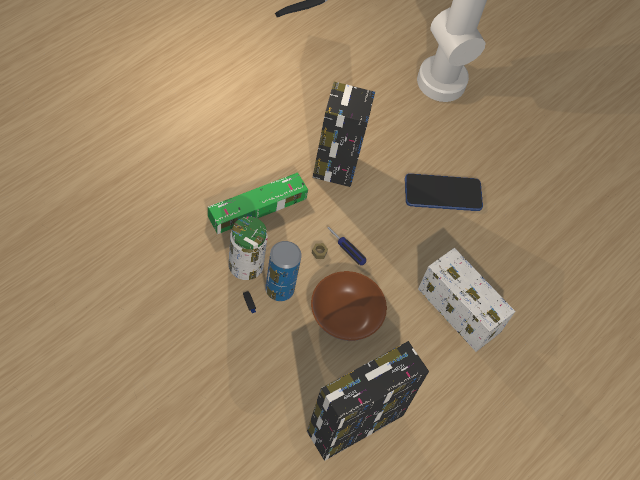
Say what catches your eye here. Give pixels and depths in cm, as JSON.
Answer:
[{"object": "can", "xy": [283, 270], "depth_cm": 156.3}, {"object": "box", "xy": [342, 133], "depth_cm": 167.0}]

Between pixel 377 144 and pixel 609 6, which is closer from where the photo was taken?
pixel 377 144

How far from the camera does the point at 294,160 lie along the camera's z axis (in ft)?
5.986

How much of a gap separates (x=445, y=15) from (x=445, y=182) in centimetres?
32.6

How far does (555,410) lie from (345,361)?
0.377m

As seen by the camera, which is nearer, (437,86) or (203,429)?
(203,429)

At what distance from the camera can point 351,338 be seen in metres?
1.626

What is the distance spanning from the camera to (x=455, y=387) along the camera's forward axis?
1626mm

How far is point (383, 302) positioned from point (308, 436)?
27.3cm

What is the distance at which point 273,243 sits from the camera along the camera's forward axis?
5.665 ft

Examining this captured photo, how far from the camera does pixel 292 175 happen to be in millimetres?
1764

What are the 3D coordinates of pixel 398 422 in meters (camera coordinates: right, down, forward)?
(0.133, 0.310, 1.582)

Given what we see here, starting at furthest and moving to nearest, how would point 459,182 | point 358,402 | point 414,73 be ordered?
point 414,73 > point 459,182 > point 358,402

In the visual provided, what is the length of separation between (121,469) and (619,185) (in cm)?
111.4

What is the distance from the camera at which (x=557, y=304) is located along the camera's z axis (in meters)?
1.732

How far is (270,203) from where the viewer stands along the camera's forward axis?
172.7cm

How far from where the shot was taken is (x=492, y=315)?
5.254ft

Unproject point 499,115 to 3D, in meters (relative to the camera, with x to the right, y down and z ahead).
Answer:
(0.374, -0.260, 1.941)
